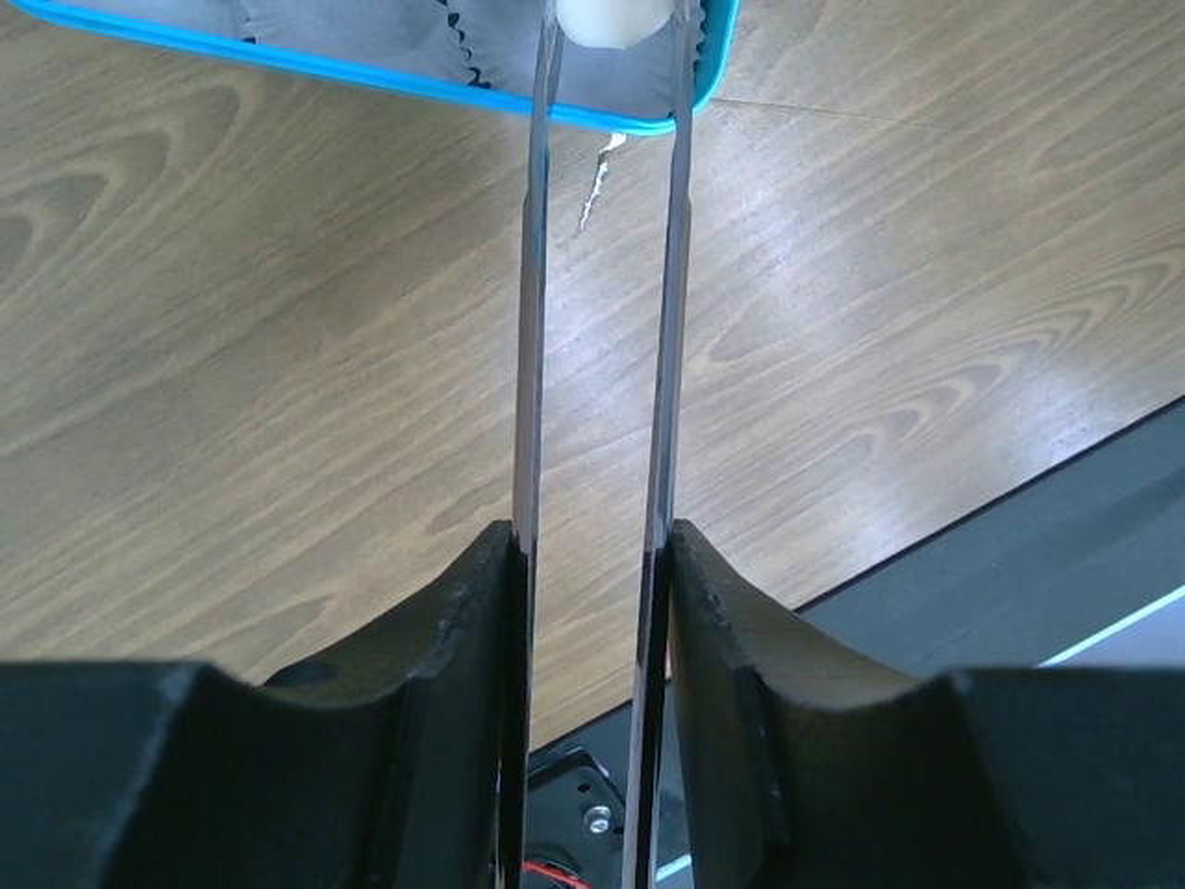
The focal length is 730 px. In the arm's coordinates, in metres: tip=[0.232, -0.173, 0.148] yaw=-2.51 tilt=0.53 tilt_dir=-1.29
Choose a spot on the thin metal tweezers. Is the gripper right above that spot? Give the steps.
Thin metal tweezers: pixel (639, 806)
Going straight down, the gripper lands at: (520, 361)
Offset right in the picture ≈ 0.001 m
Offset up in the picture ≈ -0.033 m
Picture right, in the arm's axes = (cos(yaw), sin(yaw)) = (cos(-2.51), sin(-2.51)) = (-0.807, -0.590)
Picture up, in the arm's axes = (-sin(yaw), cos(yaw)) = (0.590, -0.807)
Move = offset right · picture right + offset up · picture up = 0.001 · (-0.807, -0.590) + (-0.033) · (0.590, -0.807) = (-0.020, 0.026) m
New position = tip + move = (0.232, -0.173) + (-0.020, 0.026) = (0.212, -0.147) m
Distance to move = √((-0.020)² + 0.026²) = 0.033 m
Lined up (within 0.02 m)? 0.033 ≥ 0.02, so no
